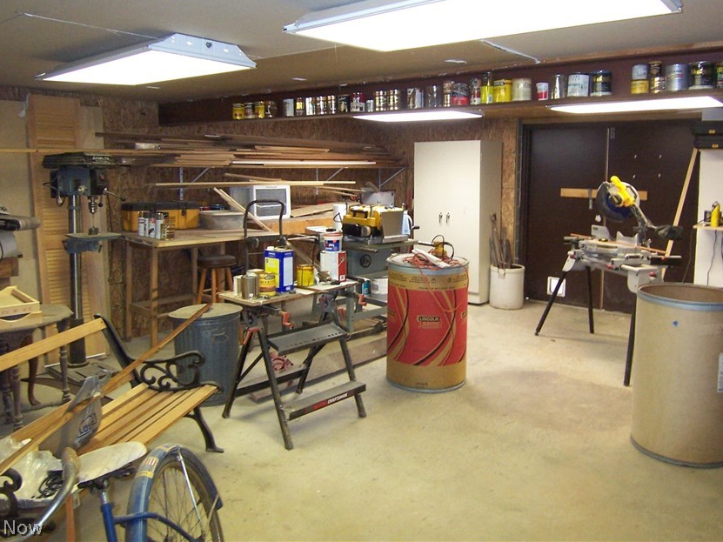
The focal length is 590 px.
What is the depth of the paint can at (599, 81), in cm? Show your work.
Edge pixels: (601, 69), (601, 97)
Real size ≈ 14.7 cm
Apparent size = 97 - 69 = 28 px
Distance = focal length × real size / apparent size = 590 × 14.7 / 28 = 309.8 cm
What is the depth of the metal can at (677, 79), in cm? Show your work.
Edge pixels: (676, 63), (676, 91)
Real size ≈ 13.6 cm
Apparent size = 91 - 63 = 28 px
Distance = focal length × real size / apparent size = 590 × 13.6 / 28 = 286.6 cm
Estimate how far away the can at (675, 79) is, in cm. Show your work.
Edge pixels: (677, 63), (677, 91)
Real size ≈ 13.6 cm
Apparent size = 91 - 63 = 28 px
Distance = focal length × real size / apparent size = 590 × 13.6 / 28 = 286.6 cm
